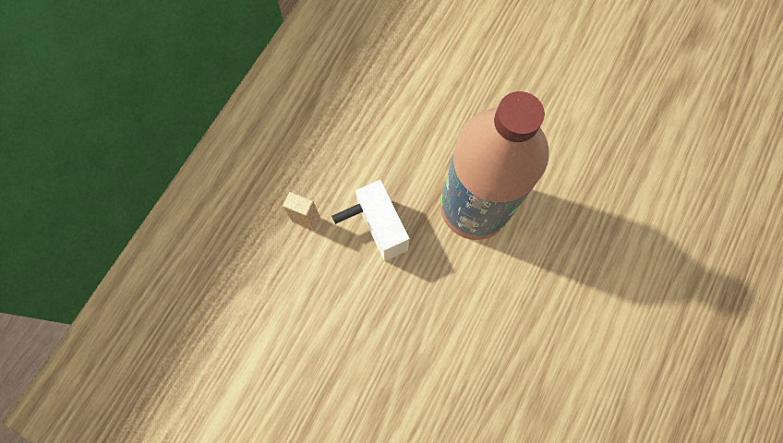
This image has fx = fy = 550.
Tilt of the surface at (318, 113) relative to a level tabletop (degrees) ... 0 deg
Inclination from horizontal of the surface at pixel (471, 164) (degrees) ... 61 deg
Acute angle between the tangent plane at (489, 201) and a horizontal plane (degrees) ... 90 deg
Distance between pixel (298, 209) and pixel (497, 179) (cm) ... 18 cm
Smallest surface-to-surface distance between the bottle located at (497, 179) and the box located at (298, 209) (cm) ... 12 cm
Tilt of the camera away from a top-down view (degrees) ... 16 deg
